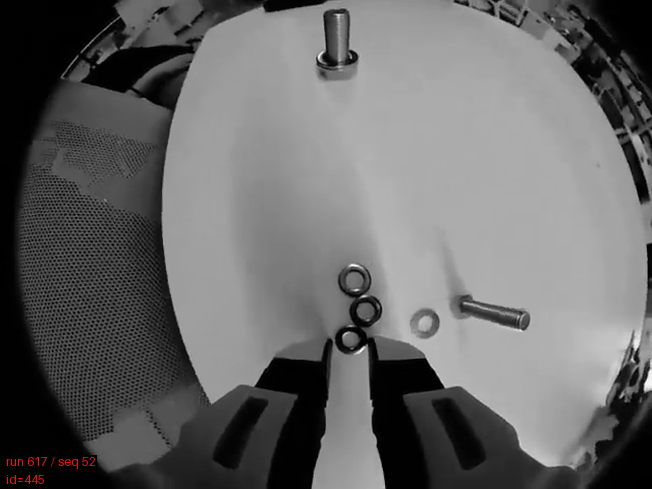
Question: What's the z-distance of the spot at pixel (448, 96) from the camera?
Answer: 14.6 cm

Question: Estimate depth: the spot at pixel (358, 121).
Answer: 14.2 cm

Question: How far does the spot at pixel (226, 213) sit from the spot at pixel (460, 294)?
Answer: 16.9 cm

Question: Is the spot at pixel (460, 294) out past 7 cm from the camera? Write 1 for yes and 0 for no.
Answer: 1

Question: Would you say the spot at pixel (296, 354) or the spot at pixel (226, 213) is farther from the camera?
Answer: The spot at pixel (226, 213)

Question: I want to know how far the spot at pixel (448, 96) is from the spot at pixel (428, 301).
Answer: 17.8 cm

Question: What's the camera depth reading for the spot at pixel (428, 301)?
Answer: 12.4 cm

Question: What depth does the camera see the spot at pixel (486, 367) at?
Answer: 11.5 cm

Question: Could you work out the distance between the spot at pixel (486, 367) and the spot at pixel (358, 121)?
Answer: 21.0 cm

